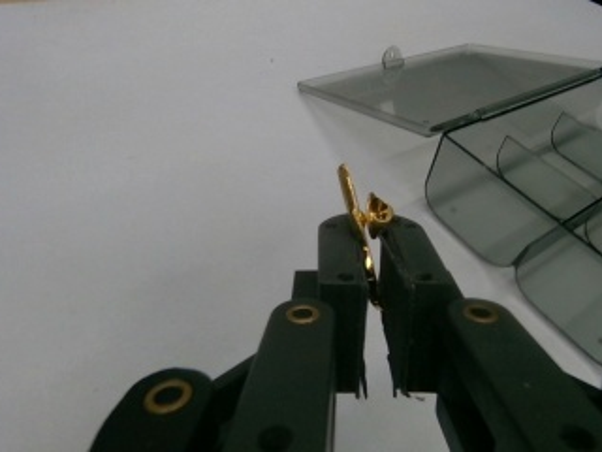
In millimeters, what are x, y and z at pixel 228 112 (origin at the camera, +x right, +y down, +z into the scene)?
(-45, -72, 261)

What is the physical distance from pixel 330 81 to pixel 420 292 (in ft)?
0.823

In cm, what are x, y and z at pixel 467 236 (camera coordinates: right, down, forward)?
(8.5, 0.5, 20.4)

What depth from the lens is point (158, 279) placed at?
17.6 cm

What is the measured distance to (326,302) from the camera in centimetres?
7.9

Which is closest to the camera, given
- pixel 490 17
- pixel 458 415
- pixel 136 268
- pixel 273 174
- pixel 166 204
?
pixel 458 415

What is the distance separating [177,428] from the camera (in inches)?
2.08

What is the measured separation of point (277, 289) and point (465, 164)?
0.101m

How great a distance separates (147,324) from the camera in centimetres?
16.2

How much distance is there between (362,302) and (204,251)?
0.122 metres

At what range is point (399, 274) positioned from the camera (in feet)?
0.269

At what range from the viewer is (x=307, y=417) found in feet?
0.167

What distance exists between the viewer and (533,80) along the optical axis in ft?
1.077

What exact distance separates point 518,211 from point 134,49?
283mm

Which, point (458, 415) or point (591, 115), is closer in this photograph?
point (458, 415)

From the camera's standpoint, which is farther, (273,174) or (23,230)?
(273,174)

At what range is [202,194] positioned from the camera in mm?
211

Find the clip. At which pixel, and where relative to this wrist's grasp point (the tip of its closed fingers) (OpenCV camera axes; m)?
[360, 226], offset (-0.001, -0.007, -0.009)
